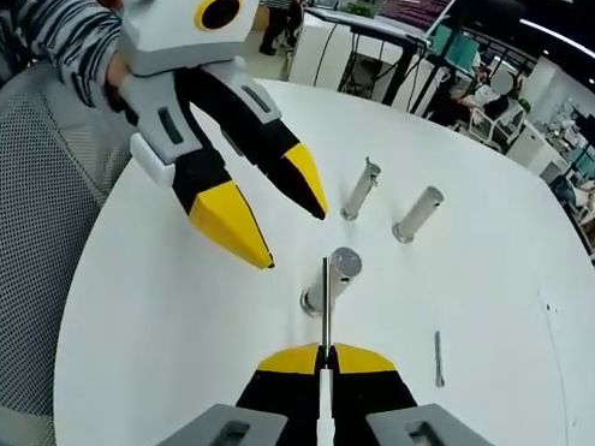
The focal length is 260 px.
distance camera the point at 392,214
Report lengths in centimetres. In this image, the depth of the point at 392,214 is roughly 27 cm.
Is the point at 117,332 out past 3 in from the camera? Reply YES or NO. YES.
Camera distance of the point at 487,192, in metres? The depth of the point at 487,192 is 0.38 m.
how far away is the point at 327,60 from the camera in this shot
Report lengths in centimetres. The point at 327,60 has a depth from the camera of 163 cm.
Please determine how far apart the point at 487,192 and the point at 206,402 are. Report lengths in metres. The straight-line distance between the point at 487,192 and the point at 206,402 is 0.51 m.
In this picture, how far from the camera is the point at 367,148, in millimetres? In this image, the depth of the point at 367,148 is roughly 350 mm.
